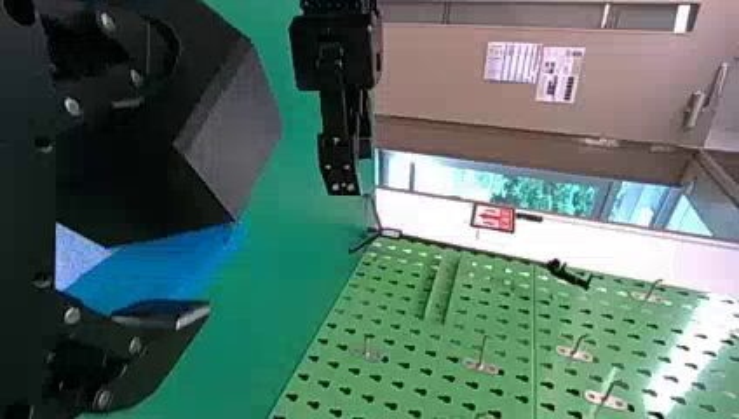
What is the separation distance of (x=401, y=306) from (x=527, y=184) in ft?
6.502

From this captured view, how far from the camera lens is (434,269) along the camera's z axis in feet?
3.599

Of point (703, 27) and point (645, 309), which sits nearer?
point (645, 309)

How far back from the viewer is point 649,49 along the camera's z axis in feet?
5.925

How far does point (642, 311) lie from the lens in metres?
0.947

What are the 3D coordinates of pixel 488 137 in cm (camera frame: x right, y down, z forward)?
(74.8, -48.3, 239.3)

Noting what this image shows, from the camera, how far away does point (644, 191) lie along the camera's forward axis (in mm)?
2339

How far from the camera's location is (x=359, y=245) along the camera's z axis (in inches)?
42.14

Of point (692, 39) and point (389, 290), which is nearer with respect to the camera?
point (389, 290)

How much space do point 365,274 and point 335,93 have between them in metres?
0.864

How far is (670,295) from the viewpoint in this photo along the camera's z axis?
99.0 cm

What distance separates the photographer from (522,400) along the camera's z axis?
0.771 metres

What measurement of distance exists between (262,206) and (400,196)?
3.577 ft

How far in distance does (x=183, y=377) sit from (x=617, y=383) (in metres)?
0.834

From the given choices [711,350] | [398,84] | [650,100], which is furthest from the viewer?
[398,84]

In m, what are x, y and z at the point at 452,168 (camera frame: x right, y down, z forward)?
(0.601, -0.330, 2.797)

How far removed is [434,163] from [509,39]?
101.7cm

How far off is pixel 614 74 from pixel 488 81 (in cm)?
63.0

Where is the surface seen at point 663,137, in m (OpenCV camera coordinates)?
(1.524, -0.396, 1.943)

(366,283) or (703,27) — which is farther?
(703,27)

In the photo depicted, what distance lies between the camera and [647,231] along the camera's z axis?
1412mm

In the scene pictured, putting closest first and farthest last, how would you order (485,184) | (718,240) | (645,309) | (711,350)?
(711,350), (645,309), (718,240), (485,184)

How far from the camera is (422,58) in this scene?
90.45 inches
